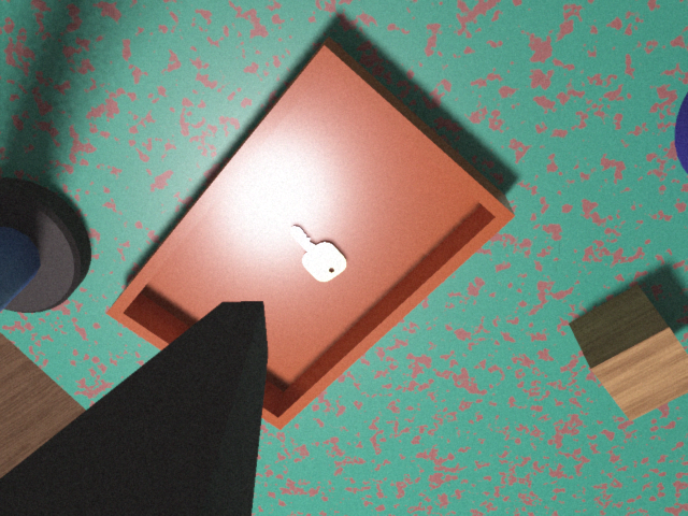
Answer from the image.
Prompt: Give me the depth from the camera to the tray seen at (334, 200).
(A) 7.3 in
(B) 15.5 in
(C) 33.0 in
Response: (B)

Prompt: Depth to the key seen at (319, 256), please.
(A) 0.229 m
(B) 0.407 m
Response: (B)

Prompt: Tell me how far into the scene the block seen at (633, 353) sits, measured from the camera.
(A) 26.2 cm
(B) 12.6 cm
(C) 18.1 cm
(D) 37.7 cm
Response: (D)

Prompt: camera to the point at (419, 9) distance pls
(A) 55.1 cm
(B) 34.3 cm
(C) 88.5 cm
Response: (B)

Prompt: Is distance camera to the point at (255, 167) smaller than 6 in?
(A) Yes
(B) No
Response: (B)

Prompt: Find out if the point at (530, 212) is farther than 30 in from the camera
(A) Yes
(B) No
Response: (B)

